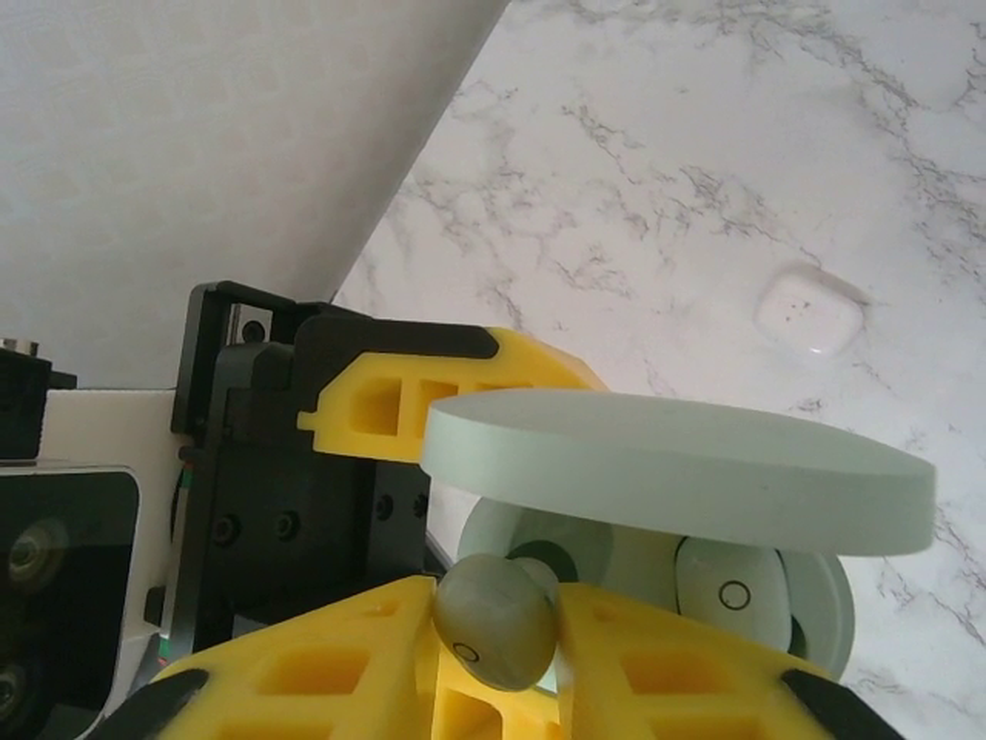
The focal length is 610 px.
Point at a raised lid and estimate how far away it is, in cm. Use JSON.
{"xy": [678, 470], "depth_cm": 5.7}
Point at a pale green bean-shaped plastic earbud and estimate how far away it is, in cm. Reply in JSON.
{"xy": [490, 620], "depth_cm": 8.2}
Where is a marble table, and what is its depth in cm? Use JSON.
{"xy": [647, 185], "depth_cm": 48.0}
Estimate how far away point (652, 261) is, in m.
0.466
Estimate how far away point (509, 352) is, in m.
0.107
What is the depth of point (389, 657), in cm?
6.6
